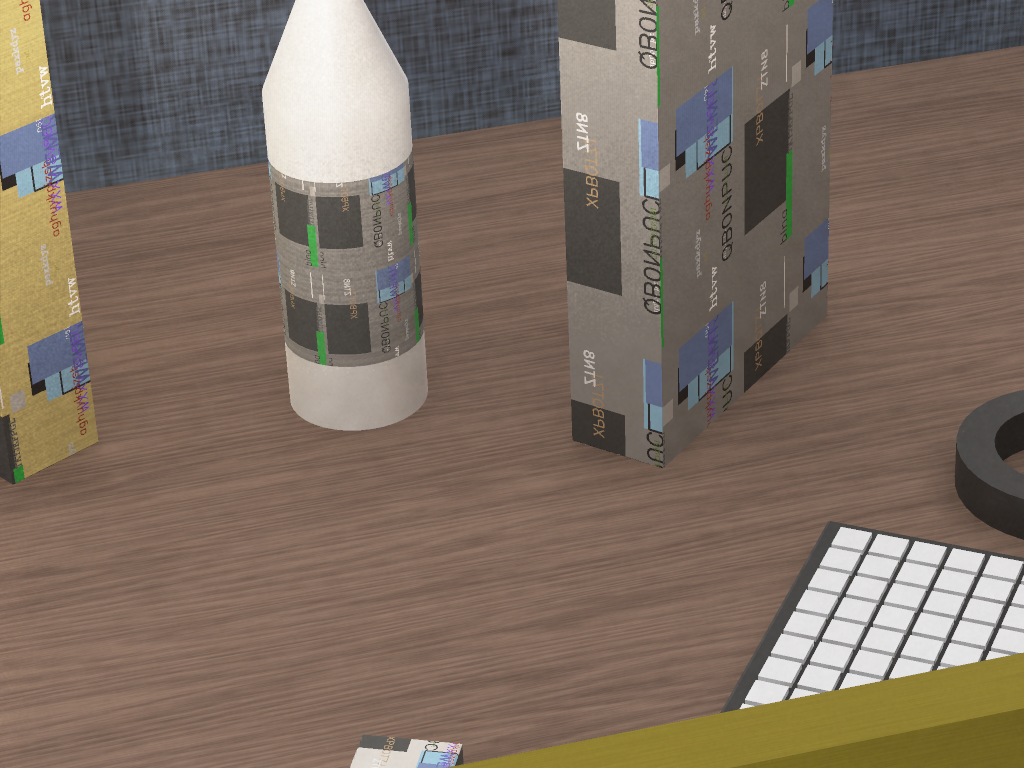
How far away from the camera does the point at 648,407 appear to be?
1.518 m

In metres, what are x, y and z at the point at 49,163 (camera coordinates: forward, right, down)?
(1.485, -0.235, -0.112)

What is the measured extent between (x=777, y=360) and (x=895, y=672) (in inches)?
12.24

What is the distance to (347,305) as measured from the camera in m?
1.537

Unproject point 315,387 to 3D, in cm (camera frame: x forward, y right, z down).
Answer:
(157.1, -10.6, 0.2)

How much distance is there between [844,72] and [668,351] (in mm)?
549

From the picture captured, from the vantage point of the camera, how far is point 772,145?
5.064ft

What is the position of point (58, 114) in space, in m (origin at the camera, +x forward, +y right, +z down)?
(1.858, -0.288, -0.171)

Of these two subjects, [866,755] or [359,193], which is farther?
[359,193]

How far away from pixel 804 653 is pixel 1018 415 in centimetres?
23.1

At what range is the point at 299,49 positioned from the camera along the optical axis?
148.1 centimetres

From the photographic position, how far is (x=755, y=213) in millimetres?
1547

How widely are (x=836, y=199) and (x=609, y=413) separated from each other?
31.6 centimetres

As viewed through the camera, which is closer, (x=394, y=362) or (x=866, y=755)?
(x=866, y=755)

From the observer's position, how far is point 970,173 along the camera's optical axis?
180.6 centimetres

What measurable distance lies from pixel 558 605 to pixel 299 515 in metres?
0.159

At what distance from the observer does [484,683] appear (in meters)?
1.380

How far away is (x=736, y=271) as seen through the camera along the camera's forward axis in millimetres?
1546

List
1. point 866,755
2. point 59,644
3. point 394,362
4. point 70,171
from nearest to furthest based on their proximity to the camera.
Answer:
point 866,755 → point 59,644 → point 394,362 → point 70,171

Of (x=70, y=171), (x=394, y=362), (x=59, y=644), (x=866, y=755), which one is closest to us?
(x=866, y=755)

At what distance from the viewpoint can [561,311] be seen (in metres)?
1.680
